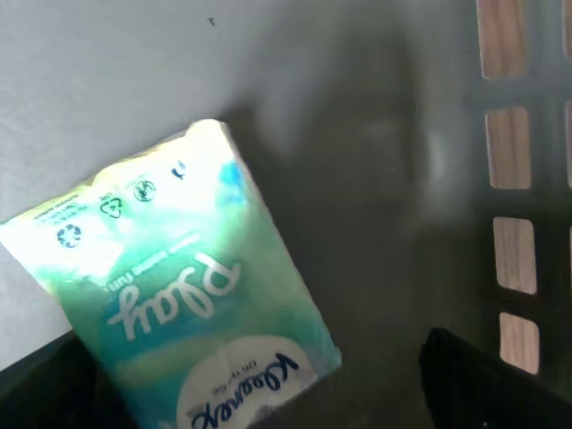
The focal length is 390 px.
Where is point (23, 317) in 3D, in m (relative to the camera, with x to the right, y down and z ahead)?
(-0.068, 0.027, 0.095)

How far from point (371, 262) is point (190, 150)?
0.08 m

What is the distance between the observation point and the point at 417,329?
0.15 meters

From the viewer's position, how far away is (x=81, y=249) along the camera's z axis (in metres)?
0.08

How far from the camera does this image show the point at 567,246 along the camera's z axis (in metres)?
0.12

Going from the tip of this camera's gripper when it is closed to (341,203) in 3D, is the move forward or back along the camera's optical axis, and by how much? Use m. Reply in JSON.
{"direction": "forward", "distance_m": 0.035}

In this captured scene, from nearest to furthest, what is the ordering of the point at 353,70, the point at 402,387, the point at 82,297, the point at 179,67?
the point at 82,297
the point at 179,67
the point at 353,70
the point at 402,387

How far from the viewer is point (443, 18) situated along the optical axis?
0.435 ft

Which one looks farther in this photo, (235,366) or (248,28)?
(248,28)

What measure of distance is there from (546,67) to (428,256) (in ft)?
0.23

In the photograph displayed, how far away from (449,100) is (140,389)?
5.11 inches

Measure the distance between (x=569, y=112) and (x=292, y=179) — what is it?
7.9 centimetres

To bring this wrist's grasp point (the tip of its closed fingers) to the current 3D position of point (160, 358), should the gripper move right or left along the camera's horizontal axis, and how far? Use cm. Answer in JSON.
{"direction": "left", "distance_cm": 1.8}

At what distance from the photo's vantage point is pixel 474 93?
0.13 m

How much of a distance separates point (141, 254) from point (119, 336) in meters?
0.02

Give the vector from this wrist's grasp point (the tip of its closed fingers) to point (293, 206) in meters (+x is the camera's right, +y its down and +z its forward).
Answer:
(0.011, -0.036, 0.028)

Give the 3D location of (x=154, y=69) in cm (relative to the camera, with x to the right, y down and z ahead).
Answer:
(-3.5, -3.9, 10.1)

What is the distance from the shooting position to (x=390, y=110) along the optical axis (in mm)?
133

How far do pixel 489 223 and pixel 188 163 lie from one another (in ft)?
0.36

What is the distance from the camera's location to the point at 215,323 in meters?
0.08

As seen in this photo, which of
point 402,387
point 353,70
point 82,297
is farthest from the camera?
point 402,387

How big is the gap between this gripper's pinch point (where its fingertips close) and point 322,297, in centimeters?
4.2

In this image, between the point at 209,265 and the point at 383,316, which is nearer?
the point at 209,265

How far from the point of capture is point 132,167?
0.08m

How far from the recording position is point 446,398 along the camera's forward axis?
8.2 centimetres

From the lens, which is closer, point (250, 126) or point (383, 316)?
point (250, 126)

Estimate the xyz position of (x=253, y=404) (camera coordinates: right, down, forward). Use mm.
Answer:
(-7, 41, 83)
